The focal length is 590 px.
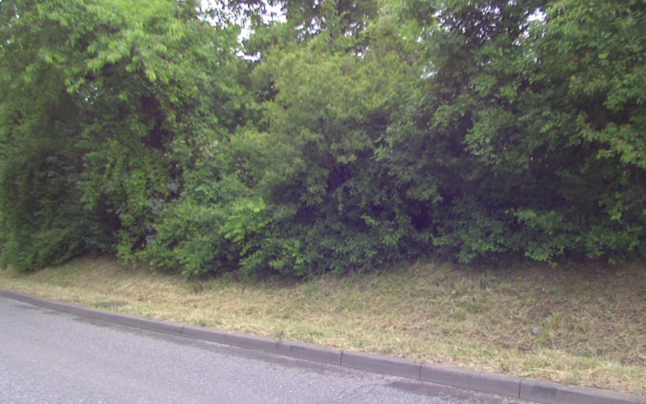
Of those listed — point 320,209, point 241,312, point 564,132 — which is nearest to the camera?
point 564,132

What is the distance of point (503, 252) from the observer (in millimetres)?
8135

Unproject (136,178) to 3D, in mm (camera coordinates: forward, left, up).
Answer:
(12989, 4094, 509)

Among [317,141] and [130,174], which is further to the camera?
[130,174]

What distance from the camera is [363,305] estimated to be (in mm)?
8494

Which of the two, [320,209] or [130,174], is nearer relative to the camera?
[320,209]

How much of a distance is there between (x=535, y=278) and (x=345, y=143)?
318 cm

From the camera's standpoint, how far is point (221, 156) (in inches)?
509

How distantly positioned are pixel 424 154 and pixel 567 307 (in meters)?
2.92

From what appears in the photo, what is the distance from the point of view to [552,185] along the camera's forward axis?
7.60 meters

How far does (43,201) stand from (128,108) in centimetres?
705

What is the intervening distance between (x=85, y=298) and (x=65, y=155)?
15.4 ft

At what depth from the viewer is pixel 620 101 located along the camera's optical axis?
5.74 m

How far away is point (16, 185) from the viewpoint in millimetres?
18064

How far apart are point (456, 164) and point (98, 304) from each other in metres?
7.31

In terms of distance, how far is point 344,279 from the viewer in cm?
947

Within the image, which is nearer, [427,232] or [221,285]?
[427,232]

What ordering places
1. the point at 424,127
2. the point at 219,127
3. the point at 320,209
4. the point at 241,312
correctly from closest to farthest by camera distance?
1. the point at 424,127
2. the point at 241,312
3. the point at 320,209
4. the point at 219,127

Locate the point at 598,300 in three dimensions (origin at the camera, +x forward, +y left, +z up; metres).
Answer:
(6.75, -3.19, -1.10)

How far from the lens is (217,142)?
43.0 ft

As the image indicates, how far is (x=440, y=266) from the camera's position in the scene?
8.63 m

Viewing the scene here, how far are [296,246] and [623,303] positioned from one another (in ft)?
16.7

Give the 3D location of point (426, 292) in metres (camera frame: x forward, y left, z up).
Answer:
(8.20, -1.46, -1.24)
